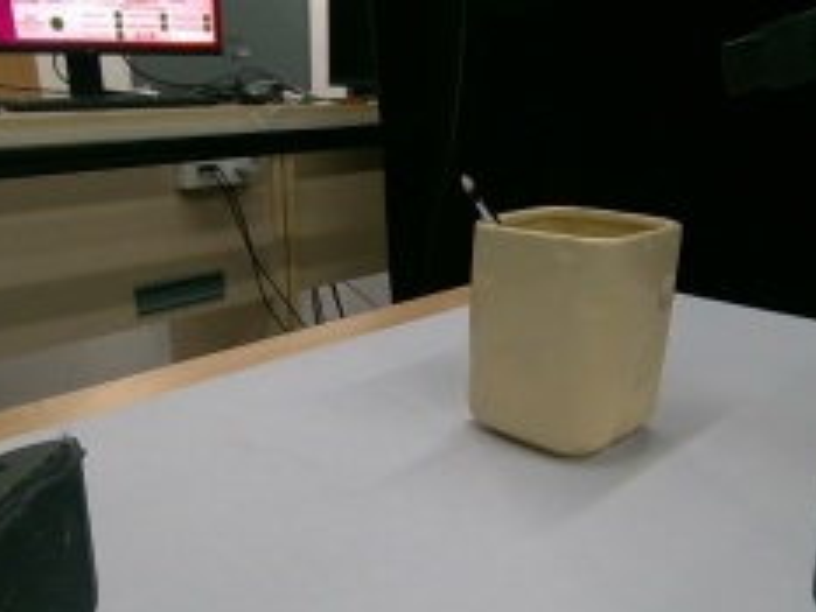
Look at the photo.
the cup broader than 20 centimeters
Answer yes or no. no
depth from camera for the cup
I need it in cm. 34.4
